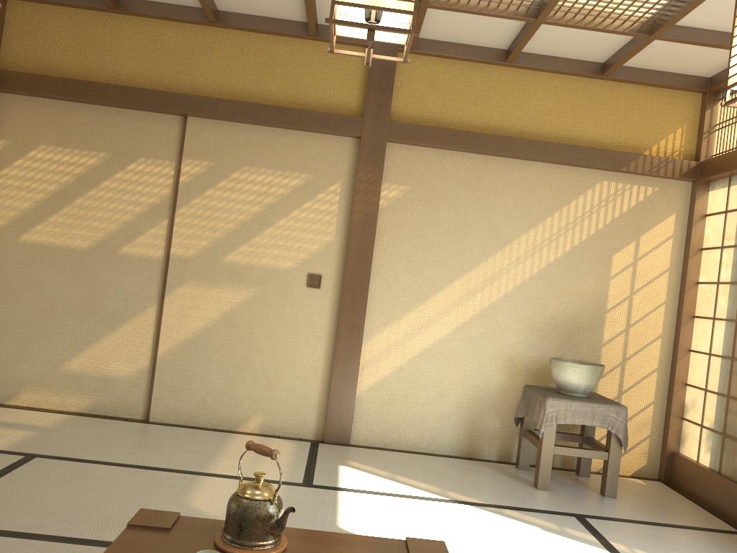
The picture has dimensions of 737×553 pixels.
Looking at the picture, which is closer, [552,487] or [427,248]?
[552,487]

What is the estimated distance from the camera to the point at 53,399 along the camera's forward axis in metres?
4.62

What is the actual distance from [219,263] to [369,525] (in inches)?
90.4

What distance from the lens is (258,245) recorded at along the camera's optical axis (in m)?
4.66

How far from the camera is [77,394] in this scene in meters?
4.62

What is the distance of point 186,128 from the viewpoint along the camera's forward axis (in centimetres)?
464

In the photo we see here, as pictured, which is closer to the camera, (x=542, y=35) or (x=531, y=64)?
(x=542, y=35)

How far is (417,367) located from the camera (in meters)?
4.69

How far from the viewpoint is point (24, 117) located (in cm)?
463

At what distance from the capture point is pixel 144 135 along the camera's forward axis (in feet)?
15.3

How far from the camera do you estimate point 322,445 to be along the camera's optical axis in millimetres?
4498

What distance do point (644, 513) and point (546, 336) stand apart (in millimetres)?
1362

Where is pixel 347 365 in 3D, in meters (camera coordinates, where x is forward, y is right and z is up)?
(4.59, -0.15, -0.64)

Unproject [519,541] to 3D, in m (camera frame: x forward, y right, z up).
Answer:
(3.14, 0.74, -1.30)

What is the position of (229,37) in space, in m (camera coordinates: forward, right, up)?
(4.66, -1.01, 1.75)

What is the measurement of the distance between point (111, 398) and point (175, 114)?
211 centimetres

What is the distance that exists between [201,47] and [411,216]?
1.97 metres

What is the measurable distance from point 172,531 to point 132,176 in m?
3.29

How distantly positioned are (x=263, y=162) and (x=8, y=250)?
1.95 metres

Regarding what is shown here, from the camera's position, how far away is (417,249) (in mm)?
4697

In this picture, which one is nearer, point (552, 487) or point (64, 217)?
point (552, 487)
